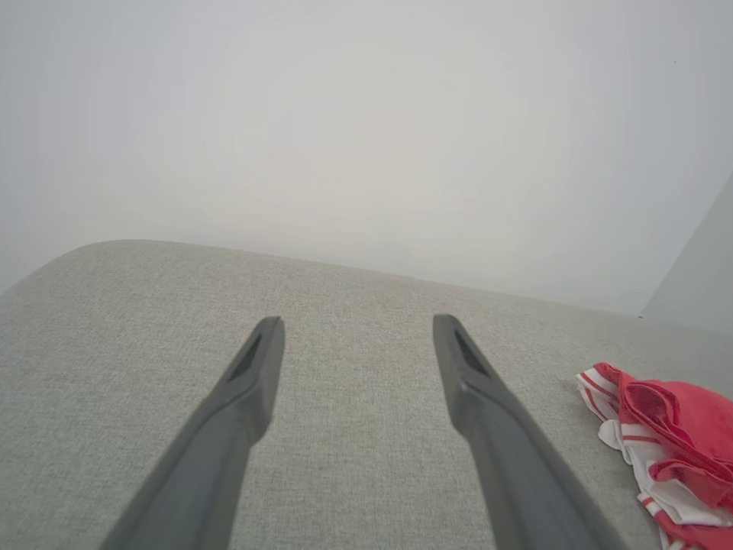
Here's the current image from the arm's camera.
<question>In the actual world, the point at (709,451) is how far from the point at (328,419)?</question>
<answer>It comes to 26.1 cm.</answer>
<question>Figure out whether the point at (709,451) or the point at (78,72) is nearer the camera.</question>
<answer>The point at (709,451), I think.</answer>
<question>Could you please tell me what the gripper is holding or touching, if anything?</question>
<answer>Nothing</answer>
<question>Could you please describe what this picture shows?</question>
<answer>Two grey gripper fingers reach over a plain grey textured surface in front of a pale wall, with some crumpled red and white fabric off to the right.</answer>
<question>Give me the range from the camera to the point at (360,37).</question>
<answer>48.1 cm, roughly.</answer>
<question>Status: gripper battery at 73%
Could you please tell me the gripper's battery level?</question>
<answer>The gripper's battery is at 73%.</answer>
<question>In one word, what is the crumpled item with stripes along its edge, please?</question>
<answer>Fabric</answer>
